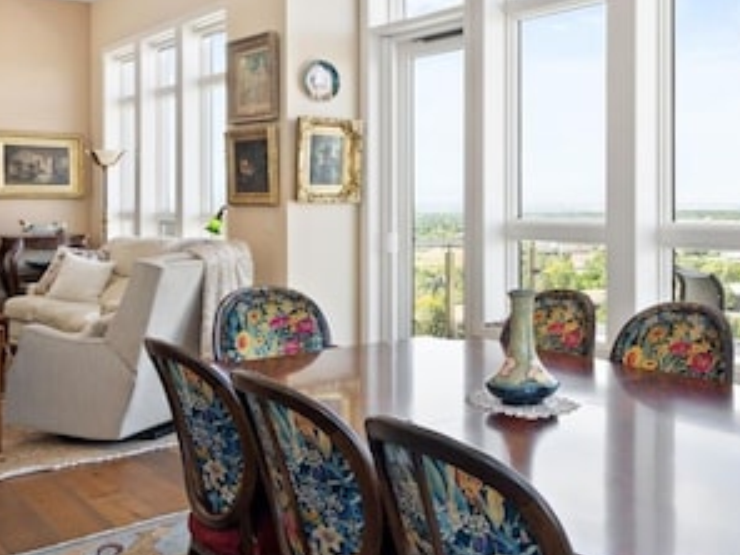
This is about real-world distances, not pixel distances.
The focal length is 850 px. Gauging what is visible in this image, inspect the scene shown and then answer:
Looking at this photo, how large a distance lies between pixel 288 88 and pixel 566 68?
1.74 meters

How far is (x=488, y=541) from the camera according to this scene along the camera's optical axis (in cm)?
133

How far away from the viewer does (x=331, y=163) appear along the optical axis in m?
5.24

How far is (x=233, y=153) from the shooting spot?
5663mm

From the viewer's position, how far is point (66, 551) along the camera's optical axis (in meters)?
3.54

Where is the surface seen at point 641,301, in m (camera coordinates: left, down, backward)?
(-1.20, 0.11, -3.67)

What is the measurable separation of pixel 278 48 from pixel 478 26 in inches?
51.9

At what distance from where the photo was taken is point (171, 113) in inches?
333

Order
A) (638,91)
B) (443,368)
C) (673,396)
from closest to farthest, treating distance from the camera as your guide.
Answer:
(673,396) → (443,368) → (638,91)

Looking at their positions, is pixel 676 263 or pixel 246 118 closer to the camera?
pixel 676 263

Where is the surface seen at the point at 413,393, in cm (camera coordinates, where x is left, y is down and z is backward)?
(-14, 33, -251)

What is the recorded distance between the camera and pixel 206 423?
2310mm

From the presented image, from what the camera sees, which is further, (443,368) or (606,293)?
(606,293)

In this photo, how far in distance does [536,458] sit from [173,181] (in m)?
7.01

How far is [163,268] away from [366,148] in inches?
55.8

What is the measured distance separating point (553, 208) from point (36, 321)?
4.37 meters

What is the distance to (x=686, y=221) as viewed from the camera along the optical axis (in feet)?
11.7

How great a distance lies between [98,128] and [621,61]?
7063mm

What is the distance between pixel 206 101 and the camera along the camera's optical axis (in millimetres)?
7620

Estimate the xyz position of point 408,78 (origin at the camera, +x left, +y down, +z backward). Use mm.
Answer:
(-244, -1229, -5250)

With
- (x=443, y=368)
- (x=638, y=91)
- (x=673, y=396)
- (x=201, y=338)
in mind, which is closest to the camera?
(x=673, y=396)

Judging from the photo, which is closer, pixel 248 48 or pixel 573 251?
pixel 573 251

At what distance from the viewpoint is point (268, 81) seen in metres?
5.26
